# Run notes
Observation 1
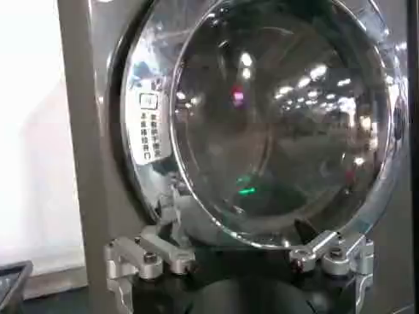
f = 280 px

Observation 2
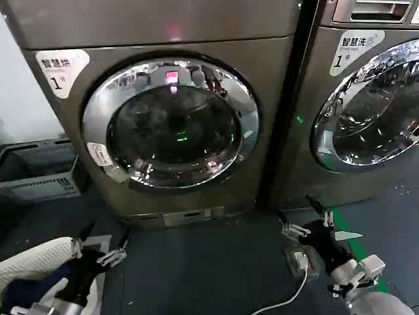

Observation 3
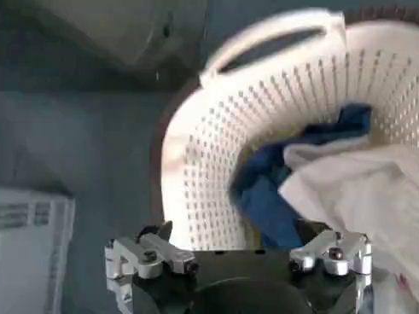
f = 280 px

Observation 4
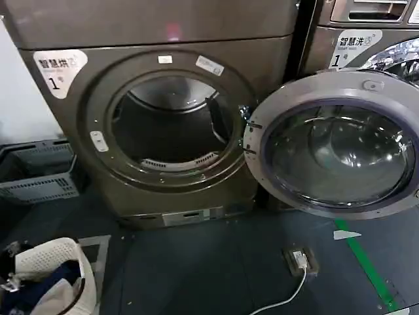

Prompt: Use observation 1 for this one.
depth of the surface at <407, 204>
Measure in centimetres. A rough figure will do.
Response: 59

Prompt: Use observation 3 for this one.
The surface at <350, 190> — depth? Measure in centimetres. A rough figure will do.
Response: 25

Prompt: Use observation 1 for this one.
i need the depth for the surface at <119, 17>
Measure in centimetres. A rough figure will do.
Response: 43

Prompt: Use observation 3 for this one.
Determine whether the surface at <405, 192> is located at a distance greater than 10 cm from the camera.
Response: yes

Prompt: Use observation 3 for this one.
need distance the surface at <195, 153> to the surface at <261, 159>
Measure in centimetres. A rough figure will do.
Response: 8

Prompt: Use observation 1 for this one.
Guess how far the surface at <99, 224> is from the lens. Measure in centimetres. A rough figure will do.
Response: 44

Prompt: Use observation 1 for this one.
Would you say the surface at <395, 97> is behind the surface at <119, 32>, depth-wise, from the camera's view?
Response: yes

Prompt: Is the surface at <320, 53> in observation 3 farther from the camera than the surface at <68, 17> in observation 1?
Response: no

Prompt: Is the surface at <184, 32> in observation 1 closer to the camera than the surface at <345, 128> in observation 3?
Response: no

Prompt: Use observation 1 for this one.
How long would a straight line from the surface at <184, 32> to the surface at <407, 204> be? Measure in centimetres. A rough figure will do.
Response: 58

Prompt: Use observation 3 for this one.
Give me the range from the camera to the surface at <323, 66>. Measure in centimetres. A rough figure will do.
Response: 25

